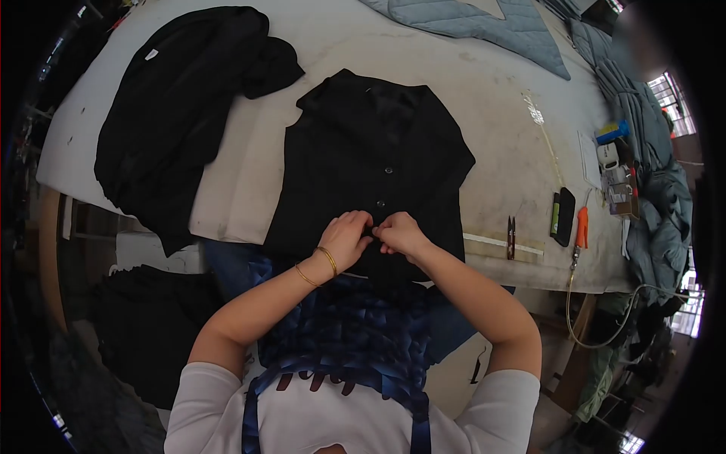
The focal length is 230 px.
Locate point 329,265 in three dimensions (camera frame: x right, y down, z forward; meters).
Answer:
(-0.043, 0.053, 0.357)

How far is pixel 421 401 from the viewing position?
20.2 cm

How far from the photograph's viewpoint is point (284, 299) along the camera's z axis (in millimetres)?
330

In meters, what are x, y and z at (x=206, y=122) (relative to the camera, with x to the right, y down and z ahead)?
(-0.352, -0.255, 0.415)

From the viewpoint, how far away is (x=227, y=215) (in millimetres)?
419

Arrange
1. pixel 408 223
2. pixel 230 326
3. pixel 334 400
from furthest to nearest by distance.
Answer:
pixel 408 223 > pixel 230 326 > pixel 334 400

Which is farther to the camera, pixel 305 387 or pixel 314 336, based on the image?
pixel 314 336

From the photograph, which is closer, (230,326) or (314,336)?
(230,326)

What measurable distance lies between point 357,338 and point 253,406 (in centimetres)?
23.1

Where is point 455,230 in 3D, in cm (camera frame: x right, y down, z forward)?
(19.7, -0.2, 43.8)

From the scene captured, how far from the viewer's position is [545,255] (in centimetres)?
46.4

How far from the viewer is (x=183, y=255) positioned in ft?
1.604

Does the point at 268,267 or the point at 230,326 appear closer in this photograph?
the point at 230,326

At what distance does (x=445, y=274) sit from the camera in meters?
0.309

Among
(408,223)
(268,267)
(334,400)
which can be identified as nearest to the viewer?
(334,400)

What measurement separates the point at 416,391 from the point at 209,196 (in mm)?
500

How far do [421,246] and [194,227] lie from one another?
453mm

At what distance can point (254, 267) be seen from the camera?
0.462 meters

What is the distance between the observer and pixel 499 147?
471 mm

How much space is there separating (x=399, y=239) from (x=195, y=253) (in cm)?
50.9

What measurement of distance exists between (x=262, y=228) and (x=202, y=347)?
0.826 ft

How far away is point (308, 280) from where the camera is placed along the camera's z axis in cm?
34.4

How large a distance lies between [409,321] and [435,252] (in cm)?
23.6
